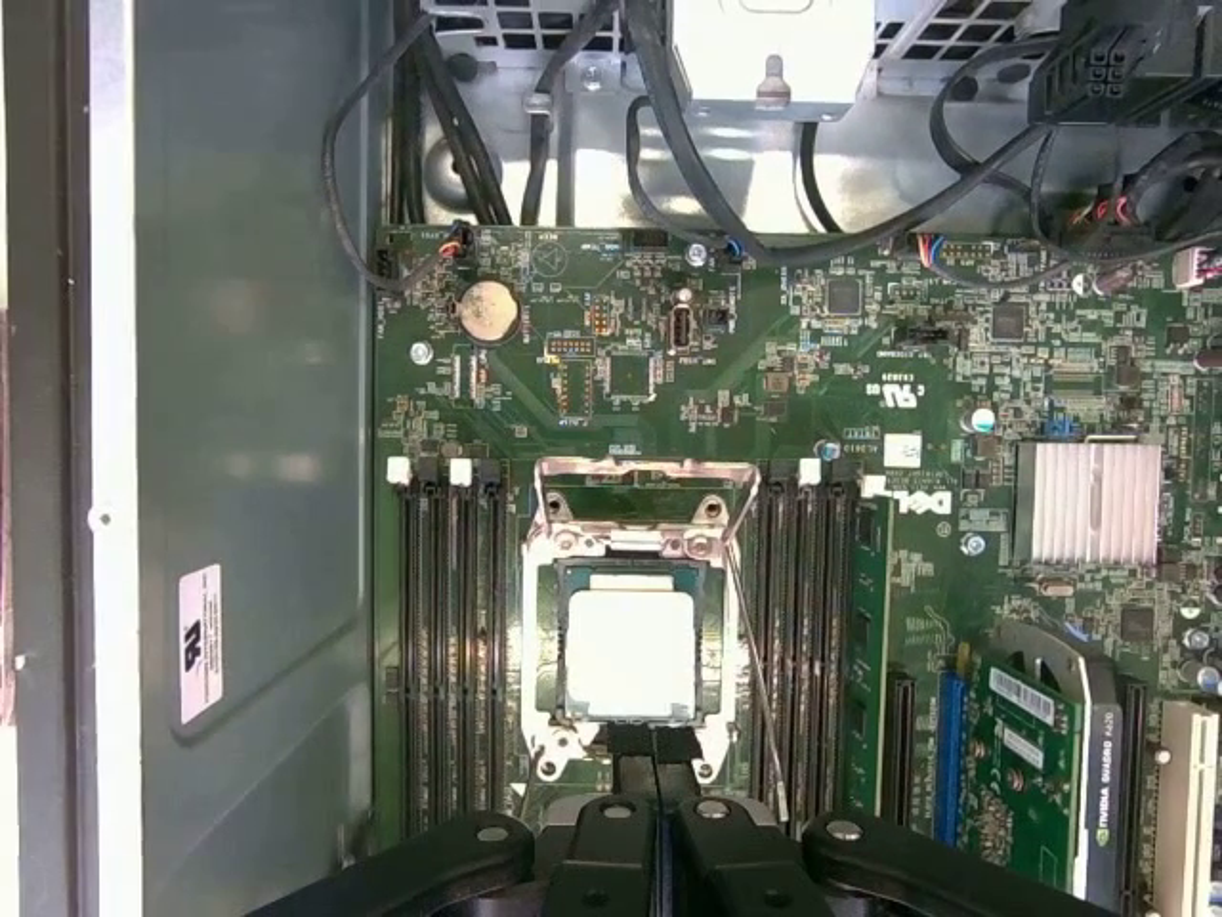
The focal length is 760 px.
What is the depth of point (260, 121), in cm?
18.0
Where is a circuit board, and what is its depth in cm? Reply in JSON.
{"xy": [867, 367], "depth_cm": 26.9}
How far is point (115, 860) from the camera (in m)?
0.12
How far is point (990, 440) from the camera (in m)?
0.27
